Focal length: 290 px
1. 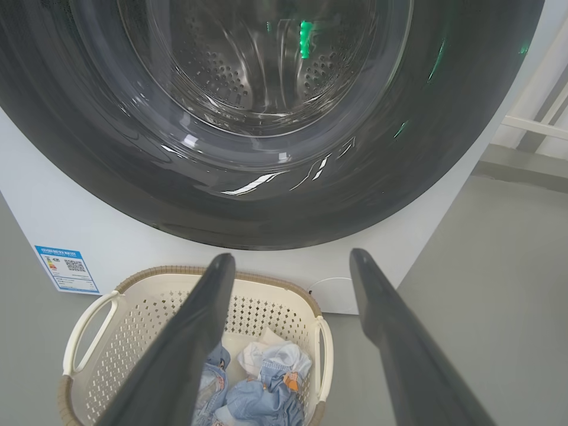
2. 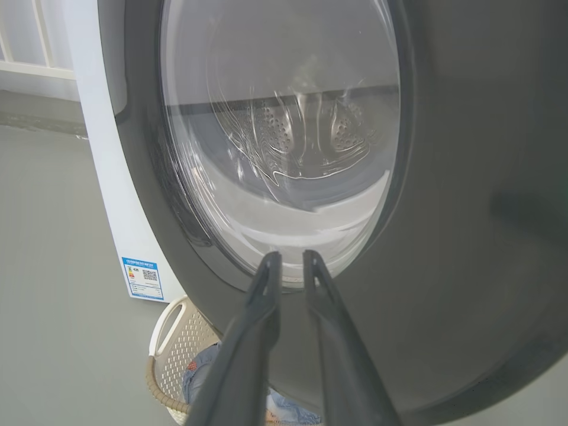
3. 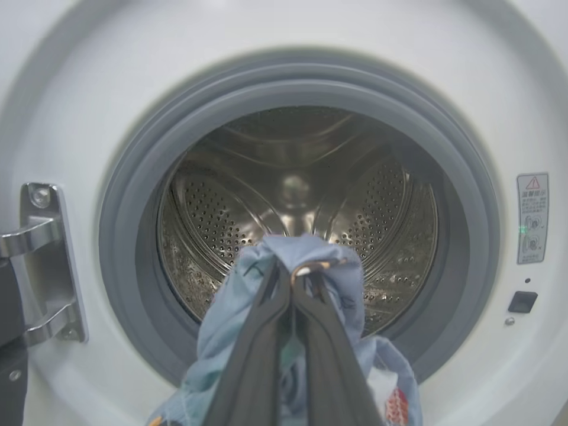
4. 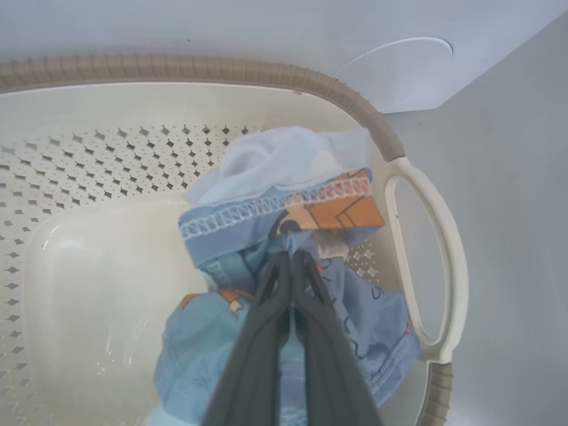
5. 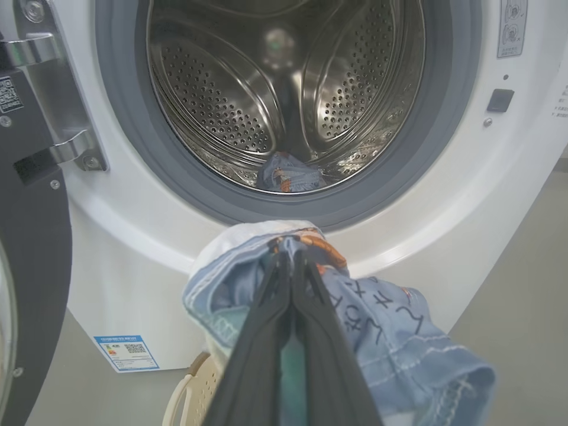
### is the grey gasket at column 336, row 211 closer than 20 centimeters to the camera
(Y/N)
N

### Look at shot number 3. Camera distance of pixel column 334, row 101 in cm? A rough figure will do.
I'd estimate 18 centimeters.

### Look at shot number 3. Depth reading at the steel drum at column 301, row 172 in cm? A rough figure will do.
The steel drum at column 301, row 172 sits about 51 centimeters away.

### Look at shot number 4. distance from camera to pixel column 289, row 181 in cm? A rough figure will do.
Looks like 11 centimeters.

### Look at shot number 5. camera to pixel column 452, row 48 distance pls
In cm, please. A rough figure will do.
The camera is 24 centimeters from pixel column 452, row 48.

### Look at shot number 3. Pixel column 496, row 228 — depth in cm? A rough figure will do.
22 centimeters, roughly.

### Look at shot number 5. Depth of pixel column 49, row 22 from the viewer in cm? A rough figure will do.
That's 20 centimeters.

